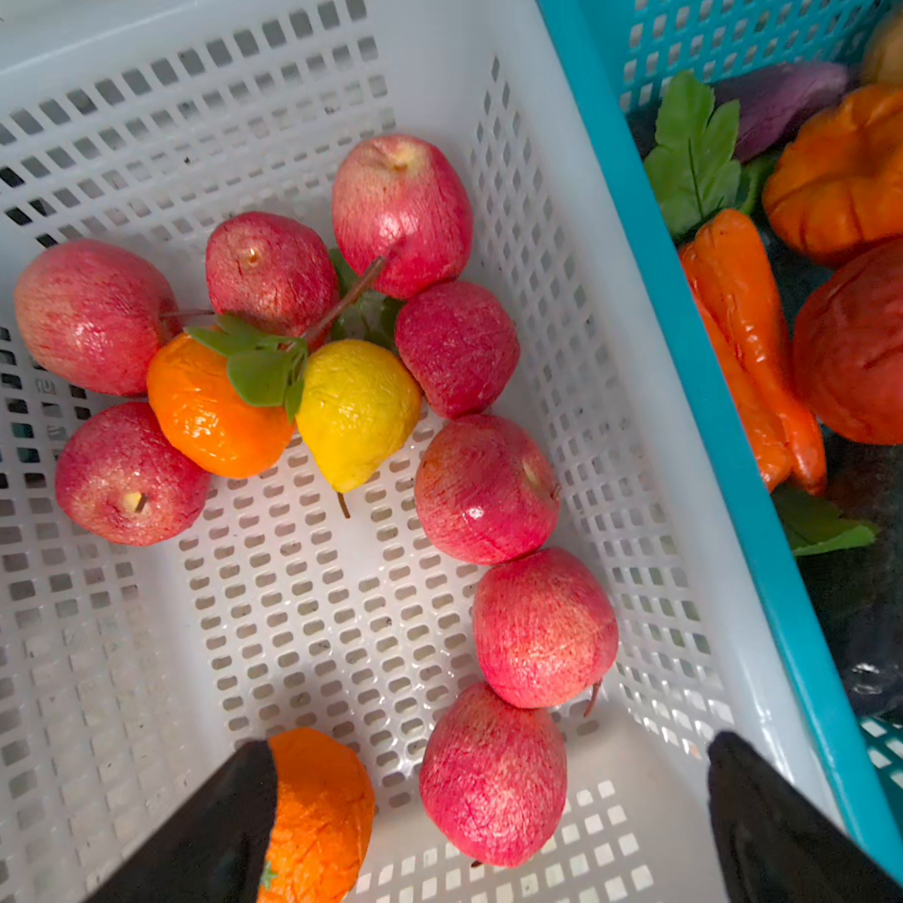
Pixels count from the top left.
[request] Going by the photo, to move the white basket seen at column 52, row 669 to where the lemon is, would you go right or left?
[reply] Right
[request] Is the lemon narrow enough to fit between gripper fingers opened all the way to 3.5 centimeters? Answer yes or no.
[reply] No
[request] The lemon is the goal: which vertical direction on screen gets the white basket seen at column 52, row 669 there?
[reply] Up
